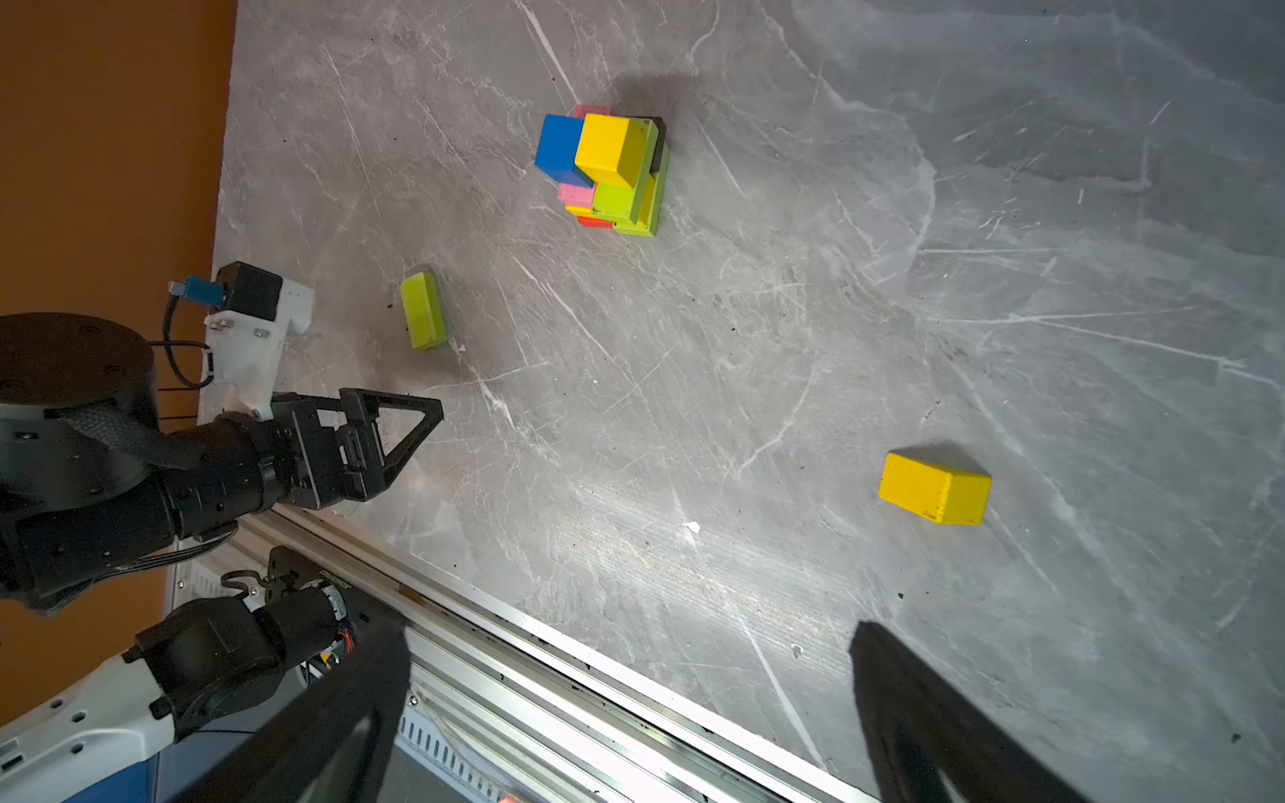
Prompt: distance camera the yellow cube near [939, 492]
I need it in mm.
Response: ~253 mm

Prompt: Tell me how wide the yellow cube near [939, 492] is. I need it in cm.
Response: ~3.0 cm

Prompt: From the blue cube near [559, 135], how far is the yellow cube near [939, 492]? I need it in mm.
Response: ~299 mm

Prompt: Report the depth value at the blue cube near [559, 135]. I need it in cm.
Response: ~28.1 cm

